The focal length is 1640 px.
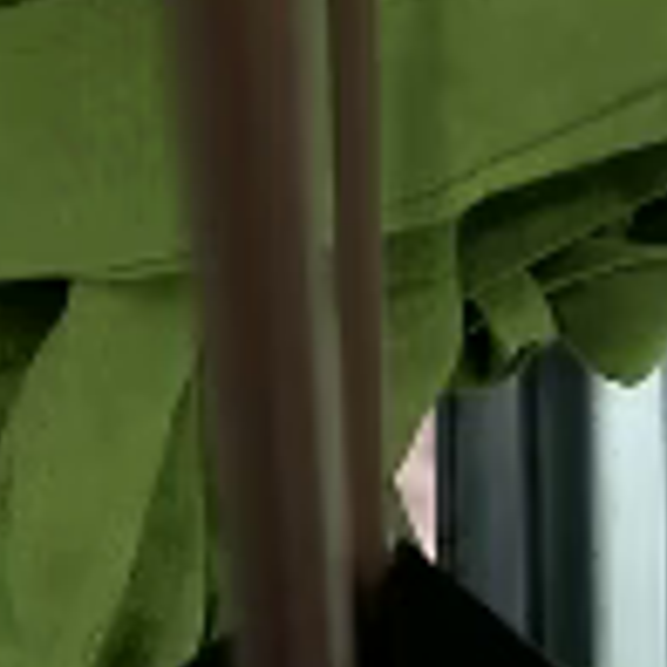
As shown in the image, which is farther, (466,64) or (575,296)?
(575,296)

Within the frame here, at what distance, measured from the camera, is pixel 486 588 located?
29.5cm

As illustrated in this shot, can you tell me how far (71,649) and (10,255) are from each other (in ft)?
0.158

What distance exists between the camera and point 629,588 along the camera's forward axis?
30.1 cm

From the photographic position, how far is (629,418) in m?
0.301

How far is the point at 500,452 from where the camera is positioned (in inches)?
11.65

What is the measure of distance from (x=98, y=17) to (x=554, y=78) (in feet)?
0.155

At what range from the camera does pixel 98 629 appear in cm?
19.6

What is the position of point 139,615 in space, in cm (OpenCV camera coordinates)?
(-2.6, 3.8, 21.8)

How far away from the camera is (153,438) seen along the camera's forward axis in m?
0.187

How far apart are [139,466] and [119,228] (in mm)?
32

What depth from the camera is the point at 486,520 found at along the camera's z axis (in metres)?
0.296

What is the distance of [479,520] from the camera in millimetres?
295

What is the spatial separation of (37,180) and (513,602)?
0.153 metres

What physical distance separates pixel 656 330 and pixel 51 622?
102mm

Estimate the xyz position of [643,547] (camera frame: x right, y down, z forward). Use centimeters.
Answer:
(5.7, 4.0, 30.2)

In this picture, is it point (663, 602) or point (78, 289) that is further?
point (663, 602)

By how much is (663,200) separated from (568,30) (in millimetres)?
68

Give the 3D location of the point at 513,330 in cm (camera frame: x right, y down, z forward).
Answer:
(2.5, 0.0, 23.0)

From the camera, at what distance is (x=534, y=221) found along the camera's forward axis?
0.221 m

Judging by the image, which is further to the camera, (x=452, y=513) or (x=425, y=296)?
(x=452, y=513)
